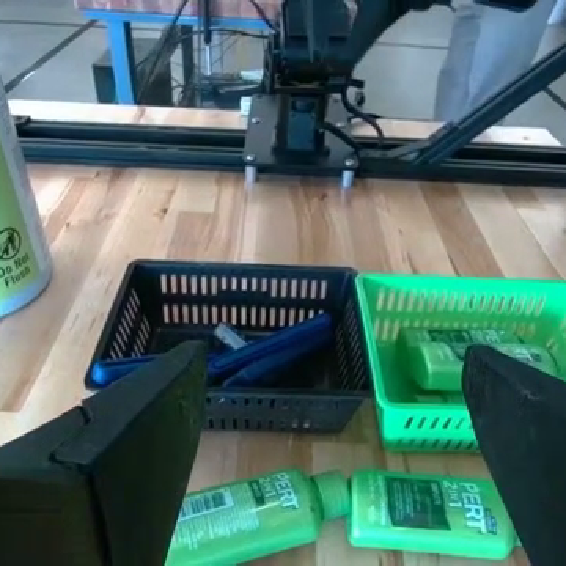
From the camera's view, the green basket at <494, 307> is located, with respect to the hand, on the right.
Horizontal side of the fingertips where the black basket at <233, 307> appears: left
